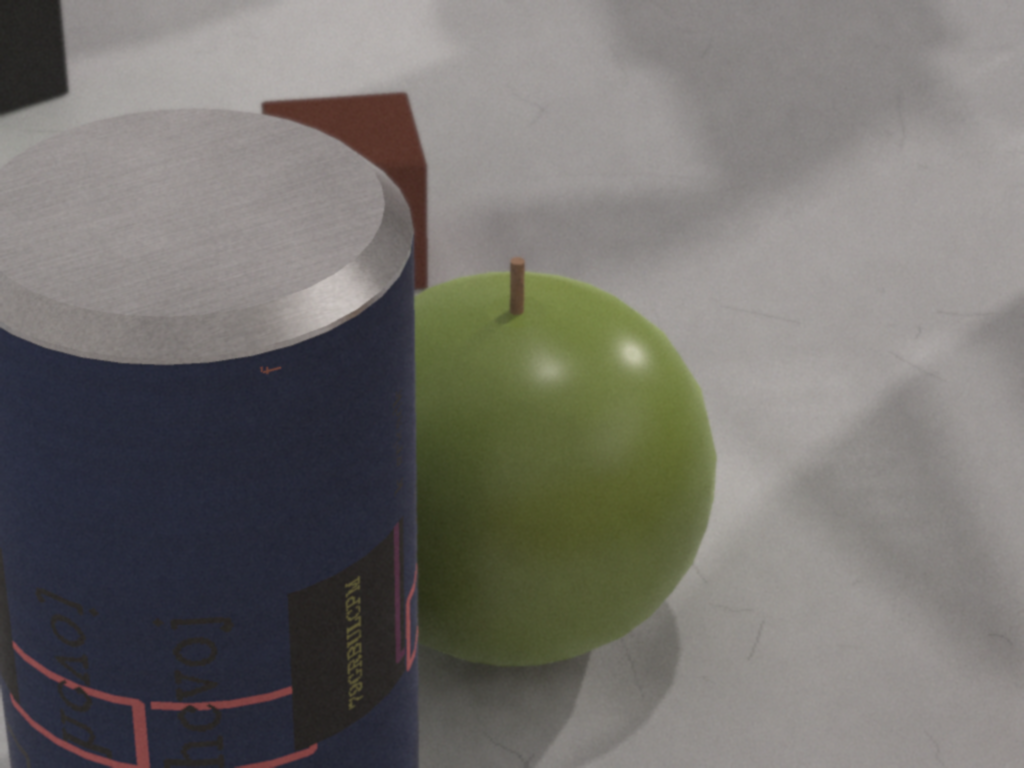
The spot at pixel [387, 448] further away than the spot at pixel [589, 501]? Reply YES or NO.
NO

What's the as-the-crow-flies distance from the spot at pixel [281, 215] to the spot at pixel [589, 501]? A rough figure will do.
roughly 93 millimetres

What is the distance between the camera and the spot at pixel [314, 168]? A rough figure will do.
roughly 393 millimetres

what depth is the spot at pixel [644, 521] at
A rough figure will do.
roughly 456 millimetres

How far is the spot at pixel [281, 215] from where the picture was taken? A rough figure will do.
roughly 382 millimetres

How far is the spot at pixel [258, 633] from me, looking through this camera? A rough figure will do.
roughly 388 millimetres

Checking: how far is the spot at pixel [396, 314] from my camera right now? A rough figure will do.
roughly 380 millimetres

